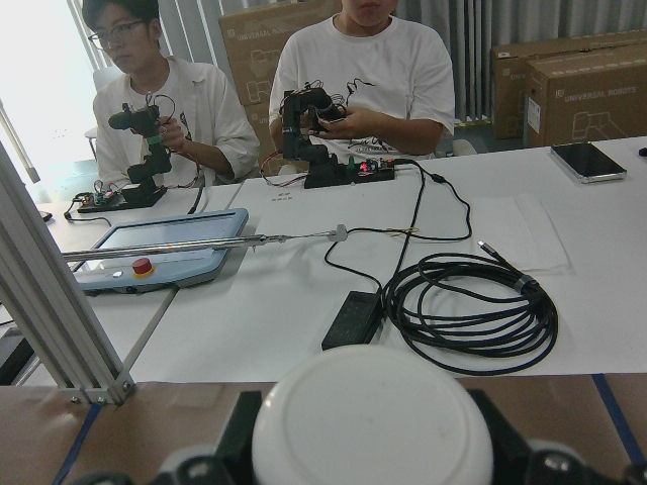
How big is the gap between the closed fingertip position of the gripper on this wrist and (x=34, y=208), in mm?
342

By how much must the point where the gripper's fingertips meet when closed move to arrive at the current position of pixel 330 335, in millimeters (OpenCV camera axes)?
(-6, 57, 419)

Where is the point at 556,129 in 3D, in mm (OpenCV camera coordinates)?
(1162, -568, 2364)

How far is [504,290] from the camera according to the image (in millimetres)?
639

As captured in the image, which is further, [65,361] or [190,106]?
[190,106]

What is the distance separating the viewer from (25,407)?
49.4 centimetres

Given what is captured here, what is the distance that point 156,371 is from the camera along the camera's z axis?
2.043ft

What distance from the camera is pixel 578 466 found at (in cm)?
10.7

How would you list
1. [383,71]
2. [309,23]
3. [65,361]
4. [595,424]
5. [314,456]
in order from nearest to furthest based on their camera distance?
[314,456] → [595,424] → [65,361] → [383,71] → [309,23]

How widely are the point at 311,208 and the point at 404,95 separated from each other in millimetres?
594

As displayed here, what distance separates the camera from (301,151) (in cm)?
101.6

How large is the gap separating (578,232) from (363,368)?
0.704 m

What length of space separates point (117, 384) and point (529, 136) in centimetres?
262.9

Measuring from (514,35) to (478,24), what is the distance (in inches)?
9.55

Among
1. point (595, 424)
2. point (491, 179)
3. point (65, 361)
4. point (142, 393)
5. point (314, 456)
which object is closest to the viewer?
point (314, 456)

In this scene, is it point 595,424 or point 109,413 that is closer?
point 595,424

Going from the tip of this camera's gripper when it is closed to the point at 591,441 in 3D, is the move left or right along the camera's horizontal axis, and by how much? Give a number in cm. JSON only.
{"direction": "right", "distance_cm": 19.6}

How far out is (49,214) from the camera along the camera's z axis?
3.725 ft

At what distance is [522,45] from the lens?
283.6 centimetres

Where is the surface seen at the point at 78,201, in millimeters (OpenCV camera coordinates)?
(-607, -101, 1154)

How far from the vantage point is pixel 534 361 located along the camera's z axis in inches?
20.91

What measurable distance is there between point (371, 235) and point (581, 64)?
6.897ft

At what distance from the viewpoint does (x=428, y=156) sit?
4.471 ft

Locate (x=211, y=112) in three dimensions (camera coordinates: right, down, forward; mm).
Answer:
(-343, -392, 1418)

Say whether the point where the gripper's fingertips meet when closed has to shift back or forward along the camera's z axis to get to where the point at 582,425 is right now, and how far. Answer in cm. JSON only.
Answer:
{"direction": "forward", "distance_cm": 21.7}

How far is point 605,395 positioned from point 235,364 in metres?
0.414

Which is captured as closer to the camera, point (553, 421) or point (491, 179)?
point (553, 421)
